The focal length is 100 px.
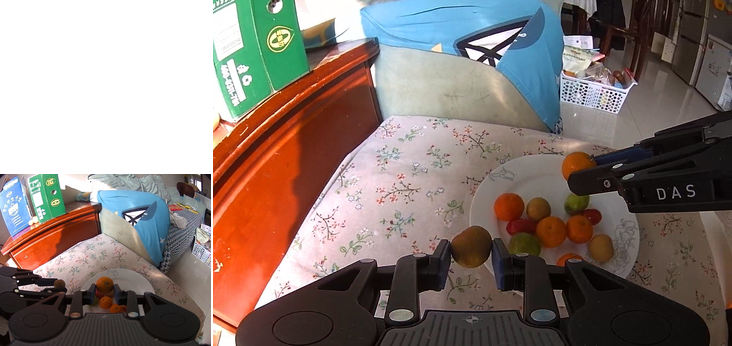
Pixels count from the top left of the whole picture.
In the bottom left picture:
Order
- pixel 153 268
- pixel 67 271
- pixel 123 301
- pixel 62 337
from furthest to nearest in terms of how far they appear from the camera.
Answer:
1. pixel 67 271
2. pixel 153 268
3. pixel 123 301
4. pixel 62 337

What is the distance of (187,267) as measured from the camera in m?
0.681

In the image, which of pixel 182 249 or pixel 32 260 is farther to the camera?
pixel 182 249

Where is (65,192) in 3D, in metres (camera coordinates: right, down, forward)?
(-0.289, -0.520, 0.548)

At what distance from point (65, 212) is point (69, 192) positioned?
1.441 feet

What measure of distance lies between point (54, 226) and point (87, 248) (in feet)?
0.552

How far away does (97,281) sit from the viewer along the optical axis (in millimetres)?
143

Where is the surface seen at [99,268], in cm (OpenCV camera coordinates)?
(-1.4, 2.0, 32.5)

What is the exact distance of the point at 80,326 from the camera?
0.150ft

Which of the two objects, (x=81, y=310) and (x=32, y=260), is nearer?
(x=81, y=310)

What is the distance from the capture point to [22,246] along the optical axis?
0.962 ft

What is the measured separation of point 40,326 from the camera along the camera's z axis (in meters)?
0.038

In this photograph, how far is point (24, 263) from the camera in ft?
1.092

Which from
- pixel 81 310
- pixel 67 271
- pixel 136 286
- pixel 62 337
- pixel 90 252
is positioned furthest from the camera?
pixel 90 252

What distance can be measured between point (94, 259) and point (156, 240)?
22.0cm

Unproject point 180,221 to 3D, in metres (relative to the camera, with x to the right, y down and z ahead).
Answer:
(0.413, -0.221, 0.370)

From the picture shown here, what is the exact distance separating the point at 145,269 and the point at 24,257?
48.0 centimetres

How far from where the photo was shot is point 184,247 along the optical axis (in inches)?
20.67

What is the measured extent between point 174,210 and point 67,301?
1189 millimetres

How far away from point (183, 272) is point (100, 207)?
0.843 m

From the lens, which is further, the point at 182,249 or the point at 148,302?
the point at 182,249

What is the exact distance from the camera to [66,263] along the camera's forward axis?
0.369 metres

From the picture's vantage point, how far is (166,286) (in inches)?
9.40
